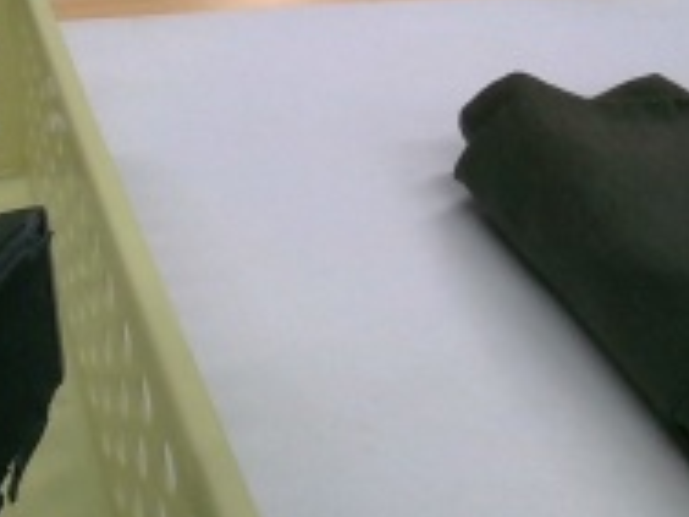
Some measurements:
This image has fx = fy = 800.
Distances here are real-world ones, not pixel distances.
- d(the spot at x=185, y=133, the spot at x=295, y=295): 11 centimeters
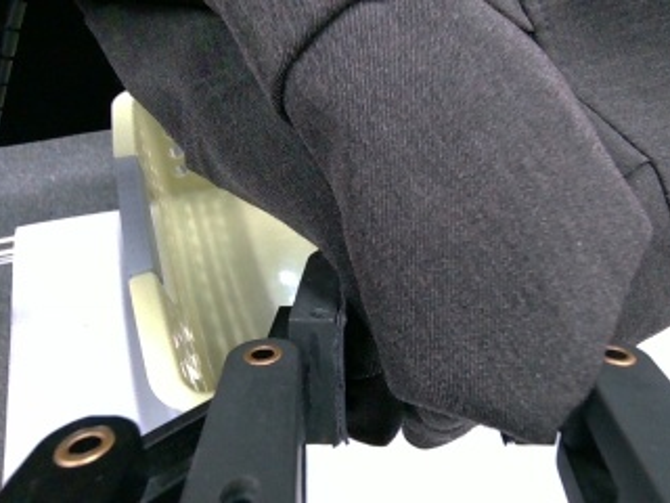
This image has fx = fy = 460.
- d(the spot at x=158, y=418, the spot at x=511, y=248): 22 centimeters
